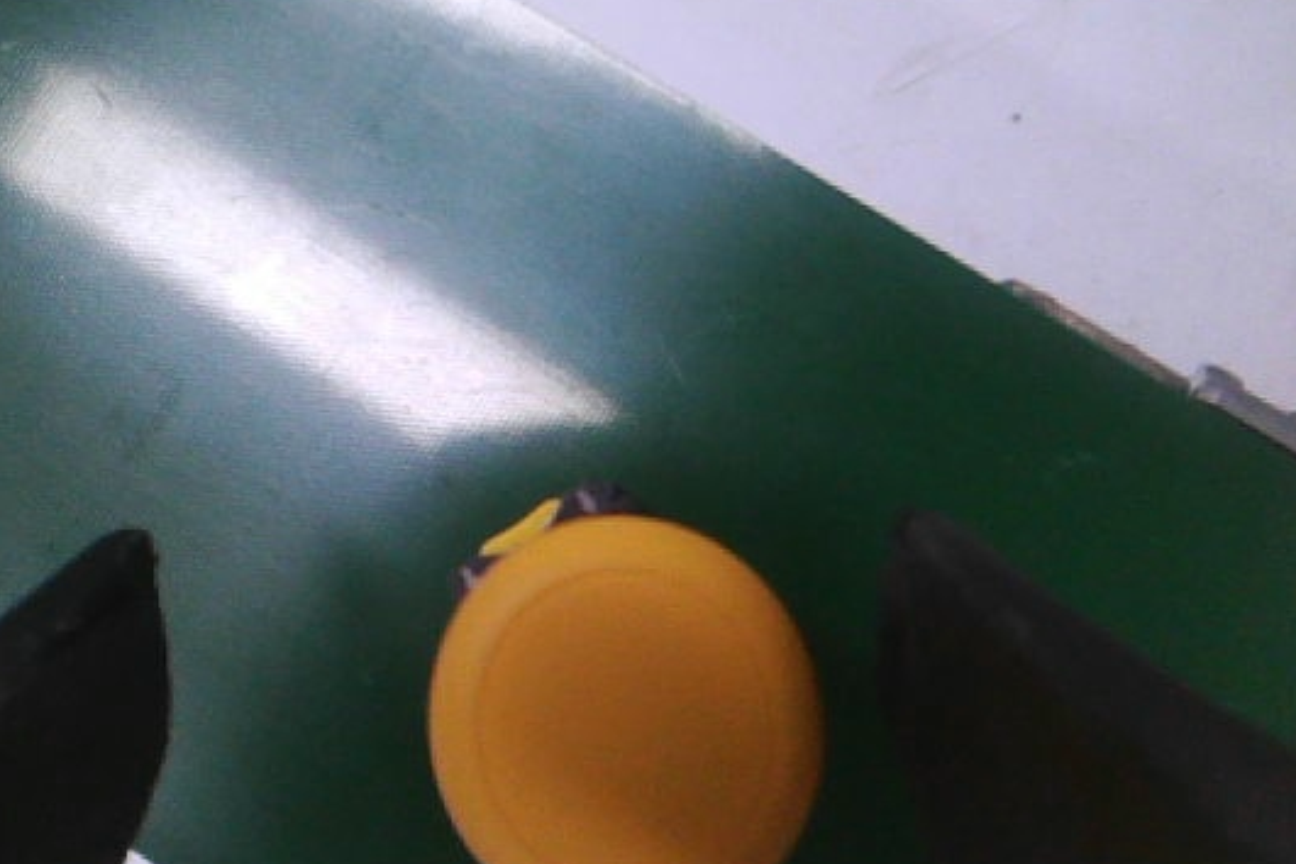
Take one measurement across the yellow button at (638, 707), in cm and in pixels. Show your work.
Real span ≈ 3.8 cm
Endpoints: (430, 707), (818, 707)
Span in the image = 818 − 430 = 388 px
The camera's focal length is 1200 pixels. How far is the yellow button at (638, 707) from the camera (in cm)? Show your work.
Depth = focal length × real span / span in the image = 1200 × 3.8 / 388 = 11.8 cm
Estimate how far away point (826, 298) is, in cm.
19.7
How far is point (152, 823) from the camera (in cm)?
18.7
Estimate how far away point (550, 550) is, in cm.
12.1
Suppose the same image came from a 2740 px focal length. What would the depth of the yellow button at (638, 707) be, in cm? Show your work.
Depth = focal length × real span / span in the image = 2740 × 3.8 / 388 = 26.8 cm
